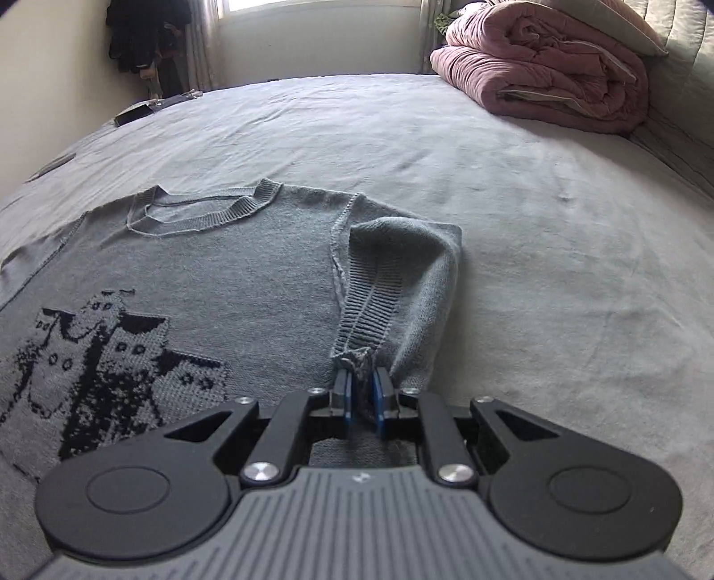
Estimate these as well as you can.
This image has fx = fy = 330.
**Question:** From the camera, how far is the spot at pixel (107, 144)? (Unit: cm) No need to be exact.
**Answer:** 71 cm

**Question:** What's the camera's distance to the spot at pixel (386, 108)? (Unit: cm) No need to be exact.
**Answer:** 61 cm

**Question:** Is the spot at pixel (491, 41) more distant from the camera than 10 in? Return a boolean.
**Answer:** true

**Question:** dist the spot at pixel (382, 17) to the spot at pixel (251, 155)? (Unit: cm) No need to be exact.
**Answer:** 205 cm

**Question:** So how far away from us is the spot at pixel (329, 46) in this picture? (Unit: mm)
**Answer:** 1773 mm

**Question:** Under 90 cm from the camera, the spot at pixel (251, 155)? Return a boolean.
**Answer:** true

